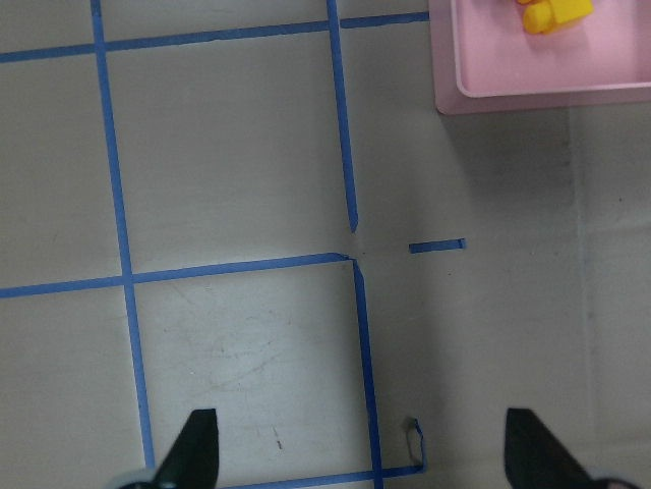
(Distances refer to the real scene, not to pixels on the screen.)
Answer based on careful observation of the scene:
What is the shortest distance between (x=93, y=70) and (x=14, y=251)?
0.203 metres

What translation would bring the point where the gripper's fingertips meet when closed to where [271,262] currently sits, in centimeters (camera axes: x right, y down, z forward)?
(-7.3, -4.1, 33.8)

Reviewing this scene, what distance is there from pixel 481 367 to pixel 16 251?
50.5cm

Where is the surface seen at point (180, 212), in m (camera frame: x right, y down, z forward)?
(-0.154, -0.036, 0.493)

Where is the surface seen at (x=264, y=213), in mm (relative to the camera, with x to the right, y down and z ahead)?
(-66, -35, 495)

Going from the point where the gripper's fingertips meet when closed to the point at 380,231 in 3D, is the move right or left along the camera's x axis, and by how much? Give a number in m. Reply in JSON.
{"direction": "right", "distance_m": 0.043}

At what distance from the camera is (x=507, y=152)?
49.8 centimetres

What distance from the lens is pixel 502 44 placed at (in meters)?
0.488

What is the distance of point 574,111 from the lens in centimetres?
49.8

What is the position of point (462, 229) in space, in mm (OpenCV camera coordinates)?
(142, -18, 501)

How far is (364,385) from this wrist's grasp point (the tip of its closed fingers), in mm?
359

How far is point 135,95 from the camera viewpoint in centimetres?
48.6

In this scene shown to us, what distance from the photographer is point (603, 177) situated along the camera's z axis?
502 millimetres

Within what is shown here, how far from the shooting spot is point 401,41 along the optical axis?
1.607ft

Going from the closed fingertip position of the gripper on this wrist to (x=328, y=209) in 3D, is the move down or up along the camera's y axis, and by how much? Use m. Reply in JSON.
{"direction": "up", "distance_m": 0.097}

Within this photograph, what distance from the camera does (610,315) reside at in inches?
20.06

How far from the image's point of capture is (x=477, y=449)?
20.20 inches

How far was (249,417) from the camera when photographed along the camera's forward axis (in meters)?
0.505

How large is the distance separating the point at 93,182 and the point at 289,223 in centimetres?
20.7

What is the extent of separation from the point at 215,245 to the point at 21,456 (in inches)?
12.07

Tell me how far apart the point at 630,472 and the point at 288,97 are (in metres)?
0.553

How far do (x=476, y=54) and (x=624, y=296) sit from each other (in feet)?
0.996
